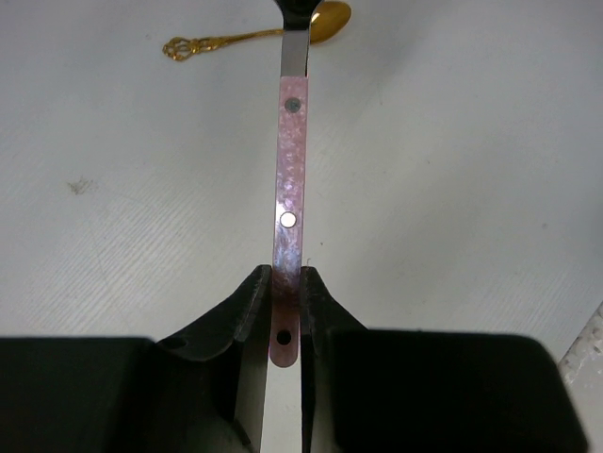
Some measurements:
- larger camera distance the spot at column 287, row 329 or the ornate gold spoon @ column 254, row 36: the ornate gold spoon @ column 254, row 36
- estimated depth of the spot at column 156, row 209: 12.2 in
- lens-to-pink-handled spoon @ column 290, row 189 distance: 5.6 in
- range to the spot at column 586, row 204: 13.9 in
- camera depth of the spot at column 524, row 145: 13.7 in
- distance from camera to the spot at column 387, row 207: 13.1 in
